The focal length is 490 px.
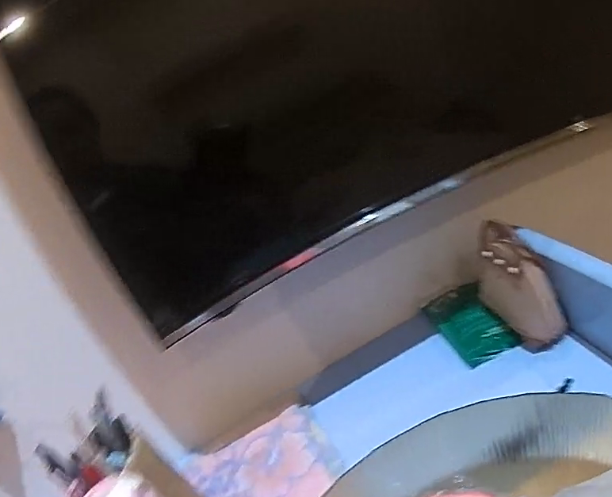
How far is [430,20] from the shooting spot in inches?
14.39

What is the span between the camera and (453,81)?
38.2 centimetres

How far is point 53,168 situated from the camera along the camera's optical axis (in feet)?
1.14

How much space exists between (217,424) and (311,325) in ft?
0.53

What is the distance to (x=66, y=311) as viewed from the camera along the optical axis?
1.539 feet

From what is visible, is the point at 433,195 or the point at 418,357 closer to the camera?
the point at 433,195

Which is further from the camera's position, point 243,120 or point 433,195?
point 433,195

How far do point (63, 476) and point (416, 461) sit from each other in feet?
0.93

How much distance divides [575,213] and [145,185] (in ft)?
1.60

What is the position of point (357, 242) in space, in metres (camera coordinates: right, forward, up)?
(0.054, 0.512, 0.007)

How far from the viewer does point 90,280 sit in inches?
18.41

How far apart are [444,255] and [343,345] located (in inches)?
5.94

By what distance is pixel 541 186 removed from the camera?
20.81 inches

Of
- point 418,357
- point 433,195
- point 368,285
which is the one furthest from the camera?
point 368,285

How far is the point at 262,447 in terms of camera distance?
0.45 m

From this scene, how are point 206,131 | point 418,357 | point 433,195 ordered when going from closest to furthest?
point 206,131
point 433,195
point 418,357

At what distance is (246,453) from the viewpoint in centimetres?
45.1

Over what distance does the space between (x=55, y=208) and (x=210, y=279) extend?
0.20 metres

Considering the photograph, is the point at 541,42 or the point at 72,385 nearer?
the point at 541,42

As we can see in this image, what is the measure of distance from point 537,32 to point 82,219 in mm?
405

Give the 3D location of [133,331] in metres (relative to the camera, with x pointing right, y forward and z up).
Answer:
(-0.183, 0.490, -0.076)

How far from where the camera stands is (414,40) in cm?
36.8

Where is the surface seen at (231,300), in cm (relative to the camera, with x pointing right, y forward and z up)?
(-6.1, 39.7, -4.0)
